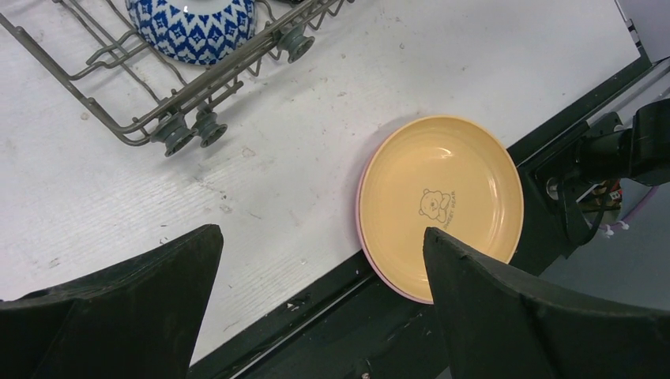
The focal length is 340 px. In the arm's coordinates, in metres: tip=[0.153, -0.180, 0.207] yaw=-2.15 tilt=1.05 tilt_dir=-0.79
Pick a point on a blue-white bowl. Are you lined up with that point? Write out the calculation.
Blue-white bowl: at (193, 29)
Where the gripper would land if lowered vertically: (261, 234)
Error right in the picture ≈ -0.070 m
Error up in the picture ≈ 0.171 m
Picture right, in the arm's axes = (cos(yaw), sin(yaw)) = (cos(-2.15), sin(-2.15)) = (-0.547, -0.837)
Picture up, in the arm's axes = (-sin(yaw), cos(yaw)) = (0.837, -0.547)
Move = error right * picture right + error up * picture up = -0.070 * (-0.547, -0.837) + 0.171 * (0.837, -0.547) = (0.181, -0.035) m
New position = tip + move = (0.153, -0.180) + (0.181, -0.035) = (0.334, -0.215) m
Length of the move = sqrt(0.181^2 + (-0.035)^2) = 0.184 m
Lined up (within 0.02 m)? 0.184 >= 0.02, so no
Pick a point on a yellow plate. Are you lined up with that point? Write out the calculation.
Yellow plate: at (440, 181)
Where the gripper would land if lowered vertically: (261, 234)
Error right in the picture ≈ 0.197 m
Error up in the picture ≈ 0.062 m
Picture right, in the arm's axes = (cos(yaw), sin(yaw)) = (cos(-2.15), sin(-2.15)) = (-0.547, -0.837)
Picture up, in the arm's axes = (-sin(yaw), cos(yaw)) = (0.837, -0.547)
Move = error right * picture right + error up * picture up = 0.197 * (-0.547, -0.837) + 0.062 * (0.837, -0.547) = (-0.056, -0.199) m
New position = tip + move = (0.153, -0.180) + (-0.056, -0.199) = (0.097, -0.379) m
Length of the move = sqrt((-0.056)^2 + (-0.199)^2) = 0.207 m
Lined up (within 0.02 m)? 0.207 >= 0.02, so no
